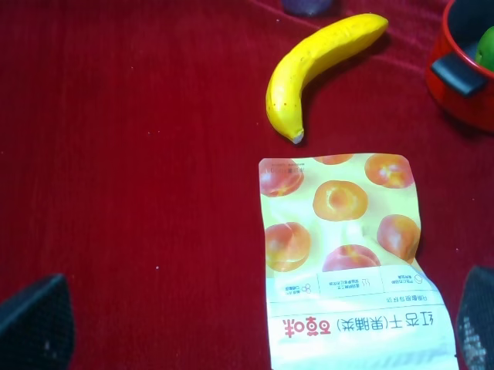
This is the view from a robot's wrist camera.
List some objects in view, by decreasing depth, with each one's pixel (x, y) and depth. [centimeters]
yellow banana: [339, 41], 47.3 cm
red pot: [465, 89], 41.1 cm
dried apricot snack bag: [346, 287], 35.5 cm

